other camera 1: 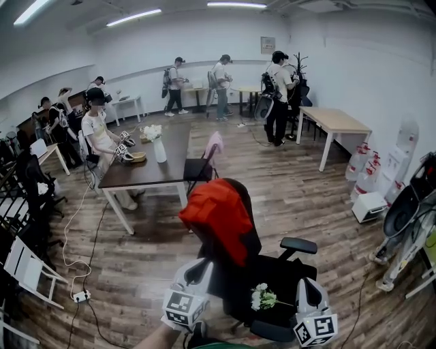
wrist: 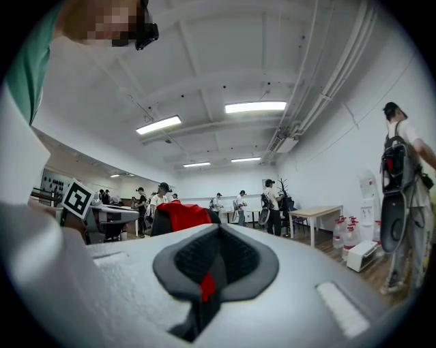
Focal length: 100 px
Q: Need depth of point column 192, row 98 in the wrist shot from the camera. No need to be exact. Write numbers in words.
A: two hundred thirty-five centimetres
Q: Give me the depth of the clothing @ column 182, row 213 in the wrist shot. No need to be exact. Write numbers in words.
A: forty-one centimetres
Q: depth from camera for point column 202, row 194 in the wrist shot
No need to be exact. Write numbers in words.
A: five hundred sixty-eight centimetres
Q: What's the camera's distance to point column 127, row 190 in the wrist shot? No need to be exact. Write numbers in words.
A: five hundred thirty-five centimetres
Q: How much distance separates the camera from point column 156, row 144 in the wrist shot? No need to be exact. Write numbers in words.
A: four hundred one centimetres
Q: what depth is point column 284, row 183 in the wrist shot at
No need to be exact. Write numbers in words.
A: four hundred sixty-three centimetres
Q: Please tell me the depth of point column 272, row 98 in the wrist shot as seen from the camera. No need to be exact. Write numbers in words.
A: two hundred twenty-nine centimetres
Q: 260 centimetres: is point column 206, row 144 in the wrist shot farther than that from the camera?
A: yes
